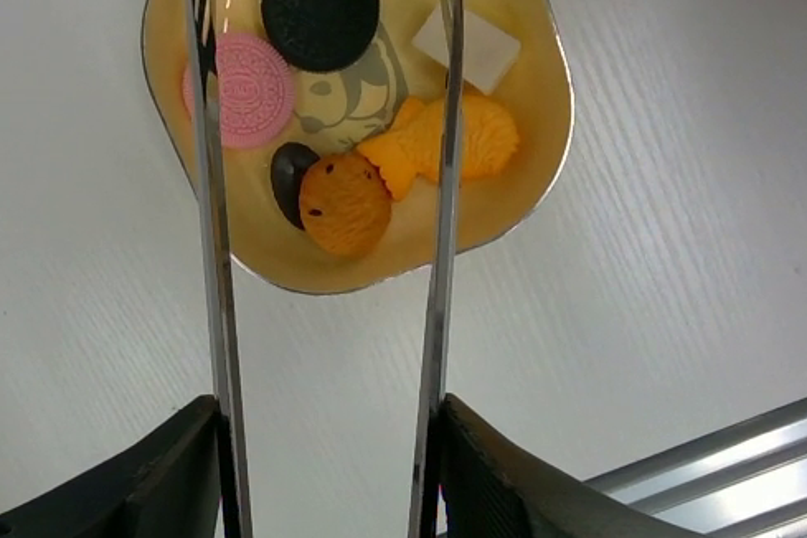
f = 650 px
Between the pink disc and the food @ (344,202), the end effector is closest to the food.
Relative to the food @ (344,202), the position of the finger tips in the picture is lower.
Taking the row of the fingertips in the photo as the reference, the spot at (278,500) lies below it.
